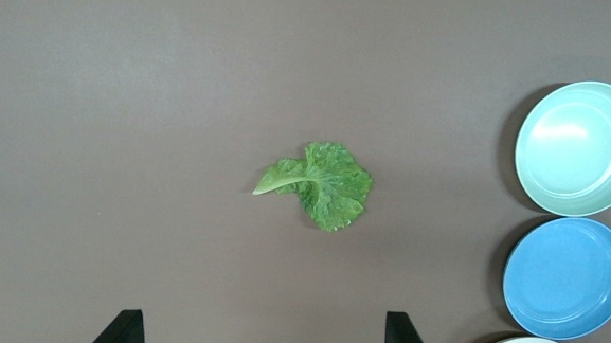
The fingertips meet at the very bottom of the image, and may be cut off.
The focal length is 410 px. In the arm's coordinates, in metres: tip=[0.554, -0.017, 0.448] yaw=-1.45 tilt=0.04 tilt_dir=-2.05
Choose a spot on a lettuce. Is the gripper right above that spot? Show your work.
Lettuce: pixel (327, 180)
Going straight down, the gripper lands at: (274, 189)
Gap right in the picture ≈ 0.078 m
Gap up in the picture ≈ 0.014 m
Picture right, in the arm's axes = (cos(yaw), sin(yaw)) = (cos(-1.45), sin(-1.45)) = (0.121, -0.993)
Picture up, in the arm's axes = (-sin(yaw), cos(yaw)) = (0.993, 0.121)
Move = gap right × picture right + gap up × picture up = 0.078 × (0.121, -0.993) + 0.014 × (0.993, 0.121) = (0.023, -0.076) m
Goal = tip + move = (0.554, -0.017) + (0.023, -0.076) = (0.577, -0.093) m
Length of the move = √(0.023² + (-0.076)²) = 0.079 m
Lined up (within 0.02 m)? 0.079 ≥ 0.02, so no
